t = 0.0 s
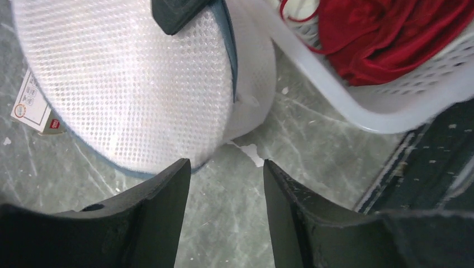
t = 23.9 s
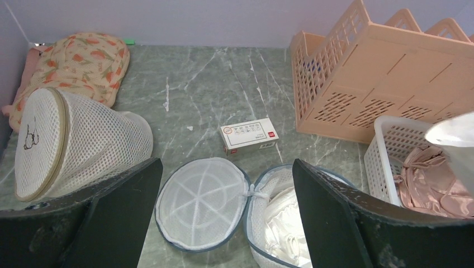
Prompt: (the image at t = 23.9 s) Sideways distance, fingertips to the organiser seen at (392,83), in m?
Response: 0.274 m right

